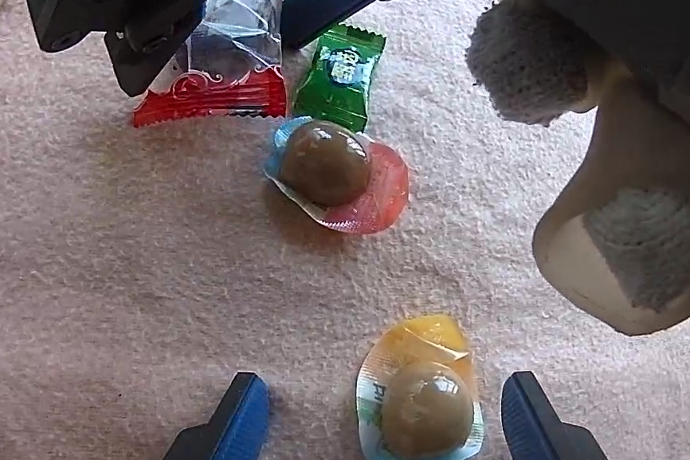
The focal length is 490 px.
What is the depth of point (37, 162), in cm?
12.4
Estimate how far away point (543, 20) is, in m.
0.07
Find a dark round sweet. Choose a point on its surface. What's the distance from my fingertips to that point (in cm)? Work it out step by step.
Where the fingertips would meet: pixel (387, 381), depth ≈ 13.1 cm
Dark round sweet: pixel (323, 163), depth ≈ 14.2 cm
Forward = object depth - fingertip depth = 14.2 - 13.1 = 1.1 cm
Right of the fingertips ≈ -1.9 cm
Down from the fingertips ≈ -6.2 cm
Distance = √(forward² + right² + down²) = √(1.1² + (-1.9)² + (-6.2)²) = 6.6 cm
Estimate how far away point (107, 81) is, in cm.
14.1
